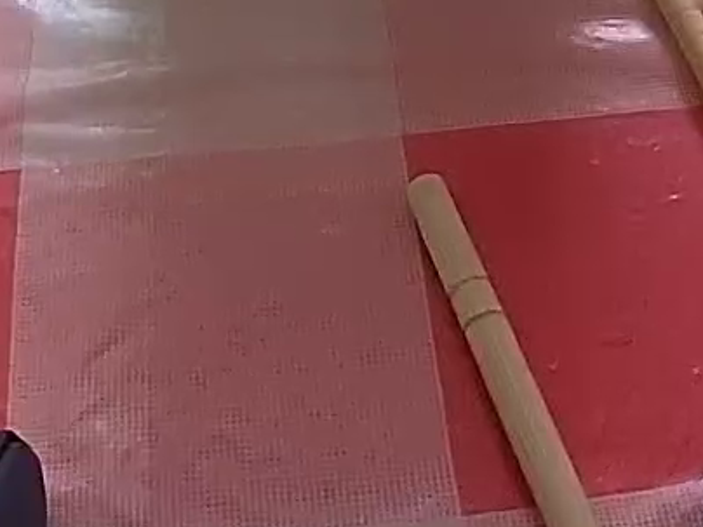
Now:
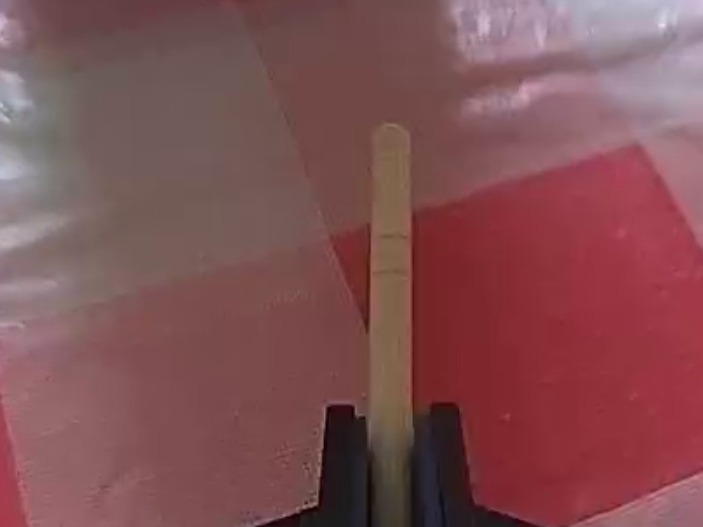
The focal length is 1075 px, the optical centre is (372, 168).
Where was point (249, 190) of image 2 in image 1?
[328, 73]
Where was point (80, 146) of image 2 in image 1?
[164, 2]
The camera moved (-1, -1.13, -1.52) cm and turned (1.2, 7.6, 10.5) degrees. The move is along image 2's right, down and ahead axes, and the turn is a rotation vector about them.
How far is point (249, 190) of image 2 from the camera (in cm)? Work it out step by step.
Match in image 1: (328, 73)
Lens distortion: small
With the camera's turn undone = (328, 73) rotated by (-1.2, -7.6, -10.5) degrees = (170, 117)
Disparity in x = 170 - 249 = -79 px
Pixels from centre = 170 - 372 = -202 px
Depth = (focal length × move right - pixels from centre × move ahead) / disparity = (1075 × (-1) - (-202) × (-1.52)) / (-79) = (-1075 - 307.04) / (-79) = -1382.04 / (-79) = 17.5 cm
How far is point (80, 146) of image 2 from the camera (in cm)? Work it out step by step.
Match in image 1: (164, 2)
Lens distortion: too large to triangulate
Depth by eye ≈ 18.0 cm
